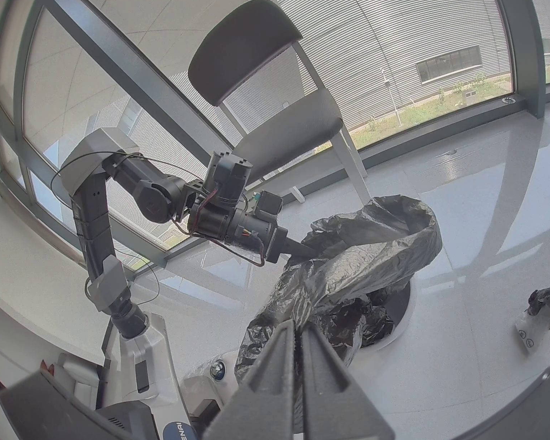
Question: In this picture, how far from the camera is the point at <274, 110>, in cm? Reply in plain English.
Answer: The distance between the lens and the point at <274, 110> is 70.1 centimetres.

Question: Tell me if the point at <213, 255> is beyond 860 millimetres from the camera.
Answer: Yes

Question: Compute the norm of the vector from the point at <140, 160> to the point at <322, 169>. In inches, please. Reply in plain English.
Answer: The straight-line distance between the point at <140, 160> and the point at <322, 169> is 12.9 inches.

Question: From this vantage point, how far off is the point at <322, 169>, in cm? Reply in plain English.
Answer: In camera coordinates, the point at <322, 169> has a depth of 37.2 centimetres.

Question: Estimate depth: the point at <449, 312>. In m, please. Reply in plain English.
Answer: The point at <449, 312> lies at roughly 0.311 metres from the camera.

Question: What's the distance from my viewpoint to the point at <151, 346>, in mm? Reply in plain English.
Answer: The camera is separated from the point at <151, 346> by 358 millimetres.

